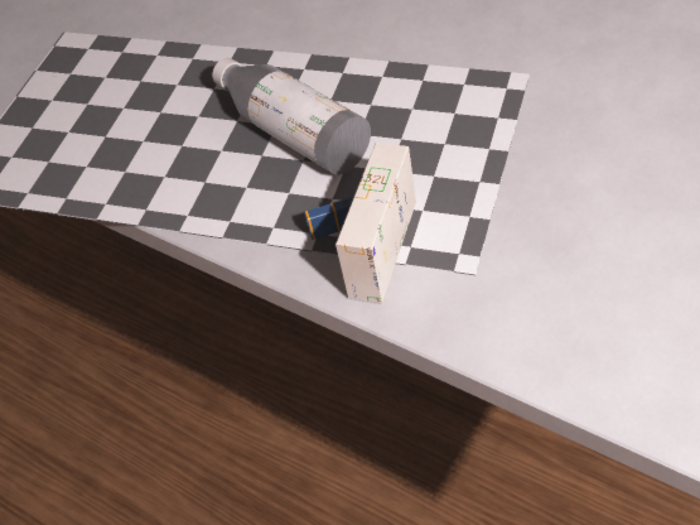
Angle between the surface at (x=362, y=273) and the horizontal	90°
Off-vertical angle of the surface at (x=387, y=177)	89°
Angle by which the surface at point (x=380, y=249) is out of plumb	0°
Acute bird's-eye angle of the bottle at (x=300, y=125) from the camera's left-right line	45°
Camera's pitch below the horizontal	50°
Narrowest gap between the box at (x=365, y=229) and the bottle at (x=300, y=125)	2 in
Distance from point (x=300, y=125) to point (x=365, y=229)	7 in
